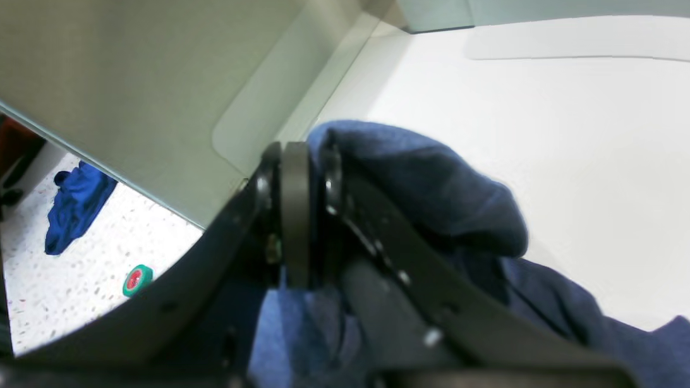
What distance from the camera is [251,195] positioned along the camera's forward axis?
0.293 ft

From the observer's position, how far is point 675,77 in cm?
31.3

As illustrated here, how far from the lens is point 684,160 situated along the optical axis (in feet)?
0.915

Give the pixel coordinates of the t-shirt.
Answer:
(429, 184)

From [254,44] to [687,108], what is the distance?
0.460 metres

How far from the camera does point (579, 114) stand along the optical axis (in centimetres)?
33.8

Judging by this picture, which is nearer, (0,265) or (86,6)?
(86,6)

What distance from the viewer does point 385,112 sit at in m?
0.463

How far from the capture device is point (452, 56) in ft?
1.495

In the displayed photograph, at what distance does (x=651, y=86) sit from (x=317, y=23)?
41.2 centimetres

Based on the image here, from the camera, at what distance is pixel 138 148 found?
0.396 m

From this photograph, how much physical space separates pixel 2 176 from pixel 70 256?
1.009 metres

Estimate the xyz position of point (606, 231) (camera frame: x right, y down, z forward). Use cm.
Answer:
(20.3, 2.9, 28.1)

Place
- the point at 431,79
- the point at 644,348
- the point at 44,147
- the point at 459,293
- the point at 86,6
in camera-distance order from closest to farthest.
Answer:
the point at 459,293, the point at 644,348, the point at 86,6, the point at 431,79, the point at 44,147

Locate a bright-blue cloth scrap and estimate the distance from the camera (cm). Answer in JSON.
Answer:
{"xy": [76, 206], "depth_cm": 72.2}

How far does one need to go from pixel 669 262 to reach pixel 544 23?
28.4 cm

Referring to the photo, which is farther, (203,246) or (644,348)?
(644,348)

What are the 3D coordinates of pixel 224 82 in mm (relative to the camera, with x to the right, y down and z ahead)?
(-160, -148, 447)

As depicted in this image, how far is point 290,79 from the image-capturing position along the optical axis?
1.702ft
